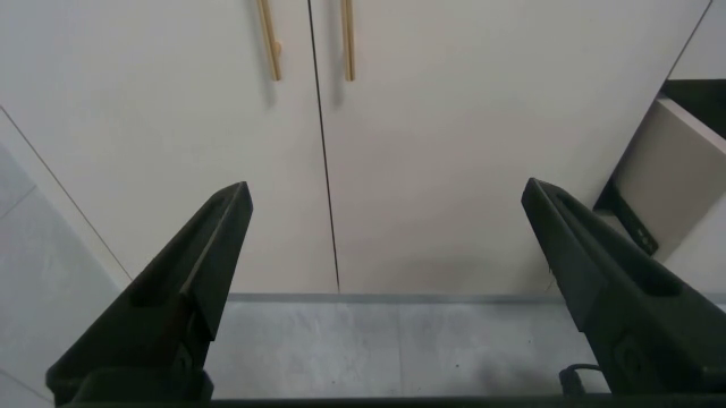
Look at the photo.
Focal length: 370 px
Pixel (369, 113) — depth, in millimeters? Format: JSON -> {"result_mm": 465}
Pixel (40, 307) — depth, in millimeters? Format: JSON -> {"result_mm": 560}
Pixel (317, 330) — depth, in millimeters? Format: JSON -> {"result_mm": 808}
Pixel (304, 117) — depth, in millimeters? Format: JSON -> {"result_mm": 467}
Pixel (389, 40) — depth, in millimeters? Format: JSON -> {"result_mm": 401}
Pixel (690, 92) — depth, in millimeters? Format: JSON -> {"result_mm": 458}
